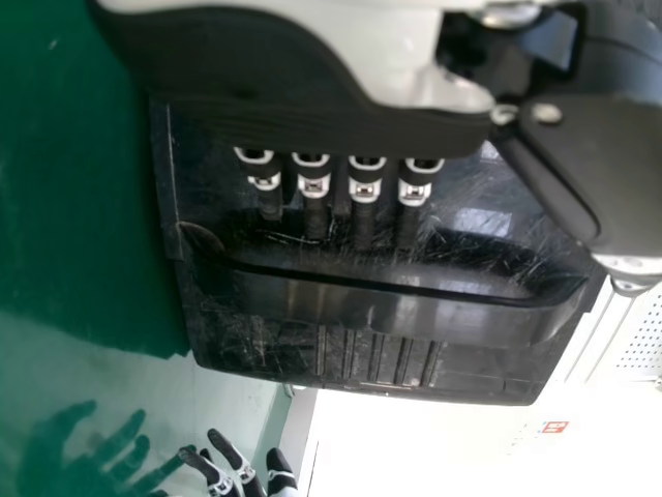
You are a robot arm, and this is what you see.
**Is the distance from the camera to the surface at (490, 425) smaller than the distance from the camera to the surface at (146, 226)?**
No

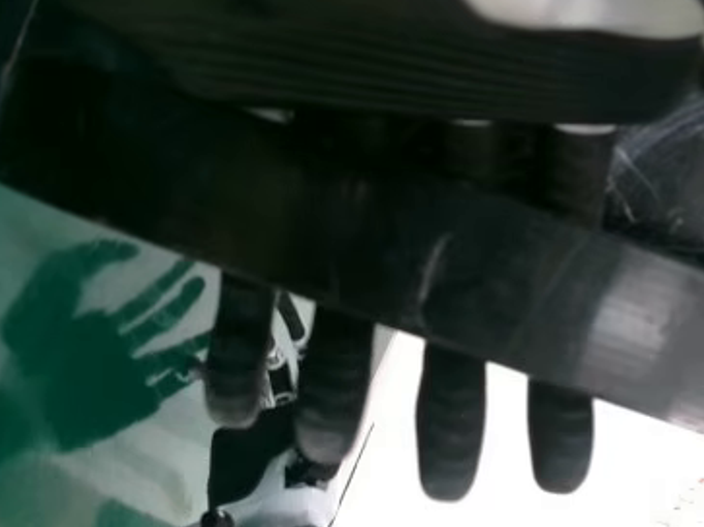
**Is the distance from the camera to the surface at (278, 514) smaller than the distance from the camera to the surface at (642, 498)?**
Yes

